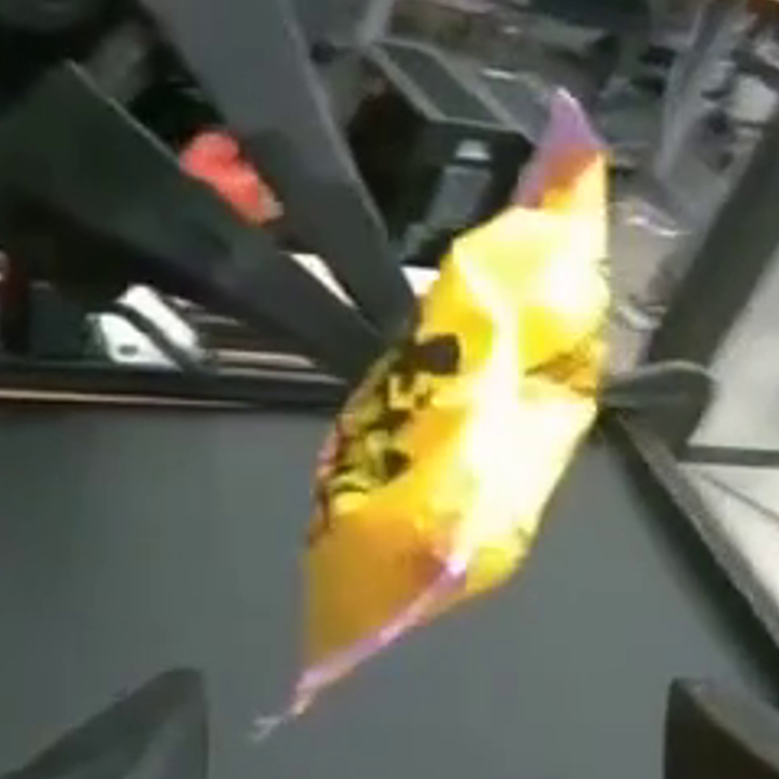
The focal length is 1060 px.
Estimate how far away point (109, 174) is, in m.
0.160
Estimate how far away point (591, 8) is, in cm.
340.4
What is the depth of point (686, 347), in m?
2.024
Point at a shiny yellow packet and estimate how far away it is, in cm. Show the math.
Pixel: (470, 412)
Opposite edges: (370, 374), (562, 471)
Size in the image = sqrt((562 - 370)**2 + (471 - 374)**2) = 215 px
True size ~ 2.5 cm
Distance from the camera = focal length * true size / size in the image = 1060 * 2.5 / 215 = 12.3 cm
